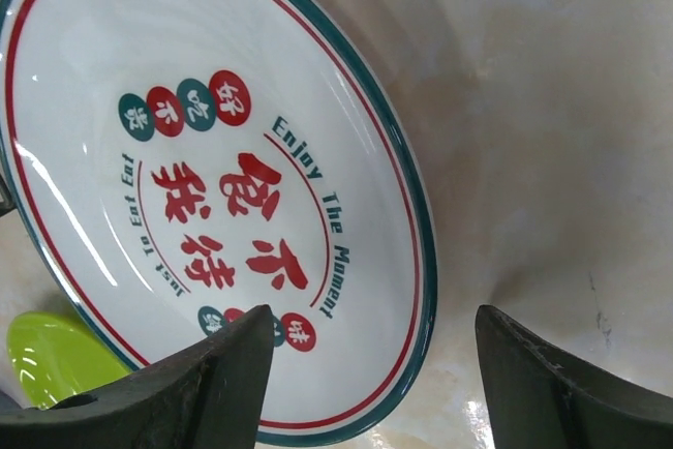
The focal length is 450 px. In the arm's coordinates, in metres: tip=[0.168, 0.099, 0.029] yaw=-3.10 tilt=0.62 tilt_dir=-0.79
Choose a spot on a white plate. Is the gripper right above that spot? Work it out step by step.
White plate: pixel (217, 93)
Going straight down, the gripper lands at: (396, 290)
Gap right in the image: about -0.068 m
Gap up in the image: about 0.066 m
Image right, in the arm's axes = (cos(yaw), sin(yaw)) = (cos(-3.10), sin(-3.10)) = (-0.999, -0.042)
Image up, in the arm's axes = (-sin(yaw), cos(yaw)) = (0.042, -0.999)
Move = gap right * image right + gap up * image up = -0.068 * (-0.999, -0.042) + 0.066 * (0.042, -0.999) = (0.071, -0.063) m
Goal = tip + move = (0.168, 0.099) + (0.071, -0.063) = (0.239, 0.036) m
Distance to move = sqrt(0.071^2 + (-0.063)^2) = 0.095 m
Lined up (within 0.02 m)? 0.095 >= 0.02, so no
